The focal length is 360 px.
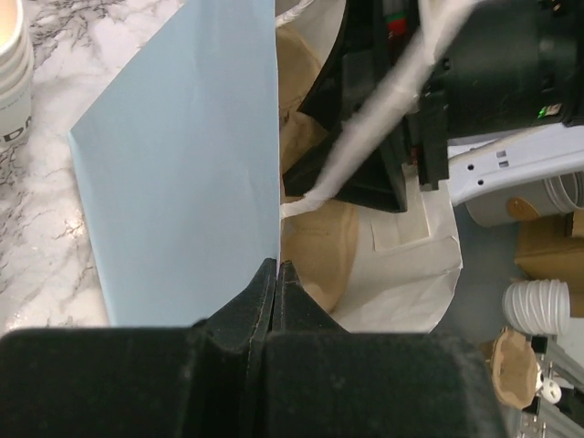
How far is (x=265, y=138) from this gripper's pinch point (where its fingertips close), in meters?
0.055

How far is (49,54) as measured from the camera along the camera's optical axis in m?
0.357

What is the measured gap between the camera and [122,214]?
0.280 m

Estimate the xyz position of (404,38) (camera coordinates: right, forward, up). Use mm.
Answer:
(38, 124, 64)

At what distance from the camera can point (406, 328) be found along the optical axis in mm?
207

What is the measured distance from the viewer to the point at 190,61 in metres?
0.196

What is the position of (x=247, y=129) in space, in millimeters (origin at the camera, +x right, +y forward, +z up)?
(-21, 160, 42)

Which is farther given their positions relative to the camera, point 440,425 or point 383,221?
point 383,221

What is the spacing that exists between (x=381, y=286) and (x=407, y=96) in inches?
5.26

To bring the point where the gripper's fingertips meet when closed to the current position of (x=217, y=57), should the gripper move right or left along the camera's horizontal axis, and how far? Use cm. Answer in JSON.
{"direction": "left", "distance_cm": 3.2}

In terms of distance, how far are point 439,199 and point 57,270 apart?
330 millimetres

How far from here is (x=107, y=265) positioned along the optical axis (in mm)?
318

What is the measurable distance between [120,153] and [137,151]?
2.9cm

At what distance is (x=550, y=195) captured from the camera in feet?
1.761

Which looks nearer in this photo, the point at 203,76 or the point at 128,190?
the point at 203,76

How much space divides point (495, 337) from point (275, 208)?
2.050 ft

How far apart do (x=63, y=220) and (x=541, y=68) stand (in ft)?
1.234

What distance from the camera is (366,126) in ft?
0.441

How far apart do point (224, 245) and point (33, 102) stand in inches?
11.78

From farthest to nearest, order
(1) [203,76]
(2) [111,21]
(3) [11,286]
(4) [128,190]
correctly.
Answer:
1. (2) [111,21]
2. (3) [11,286]
3. (4) [128,190]
4. (1) [203,76]

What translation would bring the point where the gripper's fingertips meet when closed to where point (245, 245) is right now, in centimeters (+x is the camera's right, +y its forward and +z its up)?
(-1.7, 1.8, 0.8)

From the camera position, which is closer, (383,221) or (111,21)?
(383,221)

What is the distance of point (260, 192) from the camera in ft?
0.504

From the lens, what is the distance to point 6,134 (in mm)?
300

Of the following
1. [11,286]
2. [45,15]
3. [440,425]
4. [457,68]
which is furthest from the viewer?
[45,15]

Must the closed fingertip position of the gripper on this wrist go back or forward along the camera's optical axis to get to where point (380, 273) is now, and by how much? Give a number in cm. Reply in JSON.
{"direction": "forward", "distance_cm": 7.6}

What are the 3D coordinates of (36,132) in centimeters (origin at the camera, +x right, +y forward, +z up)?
(-24.7, 33.8, 8.7)
